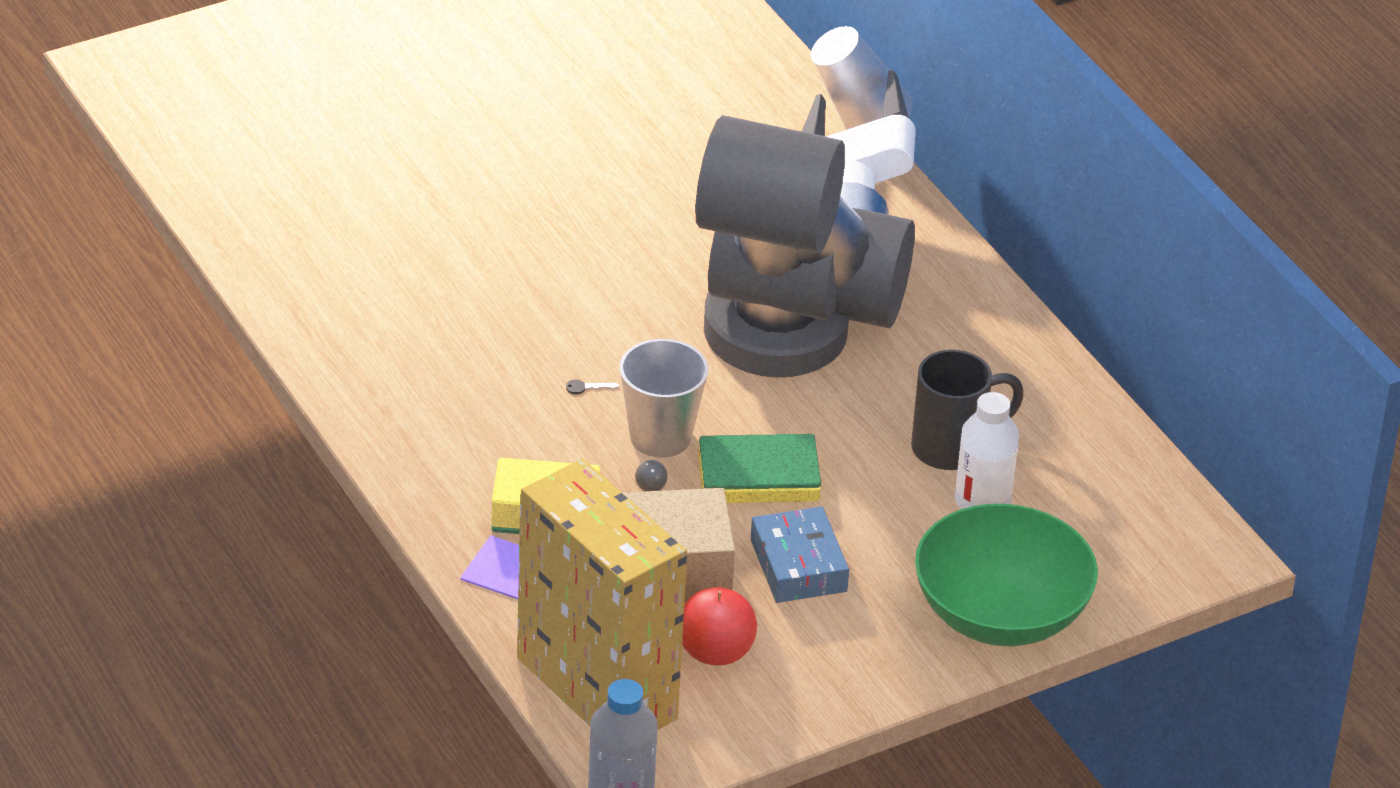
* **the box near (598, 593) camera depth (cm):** 385
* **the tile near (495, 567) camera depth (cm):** 411
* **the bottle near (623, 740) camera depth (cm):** 382
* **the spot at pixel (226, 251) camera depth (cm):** 443
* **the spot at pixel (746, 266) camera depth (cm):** 426
